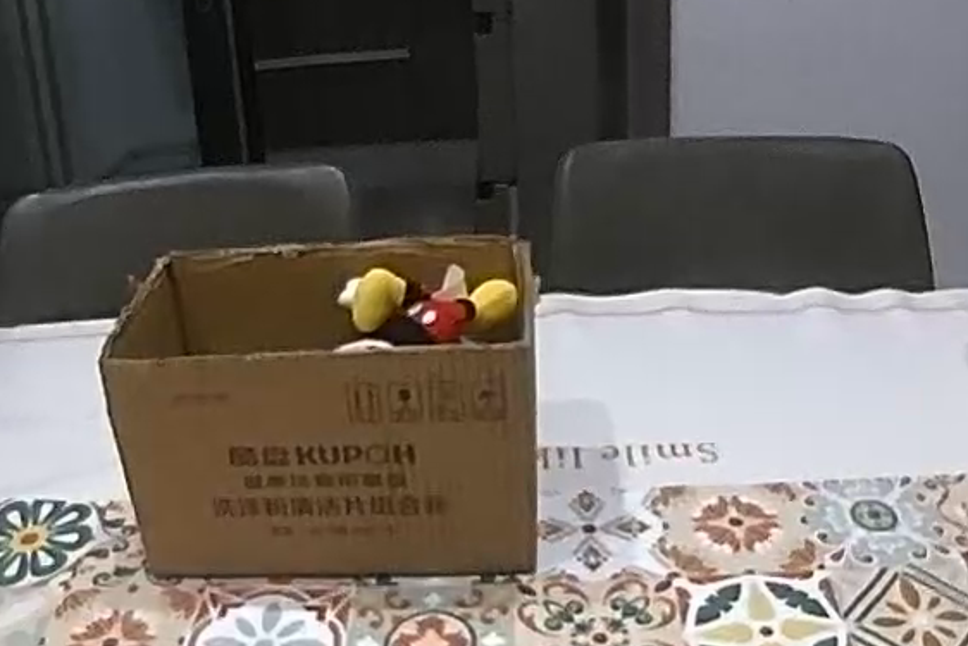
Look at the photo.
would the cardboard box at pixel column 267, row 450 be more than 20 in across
No
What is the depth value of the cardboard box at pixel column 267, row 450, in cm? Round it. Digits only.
57
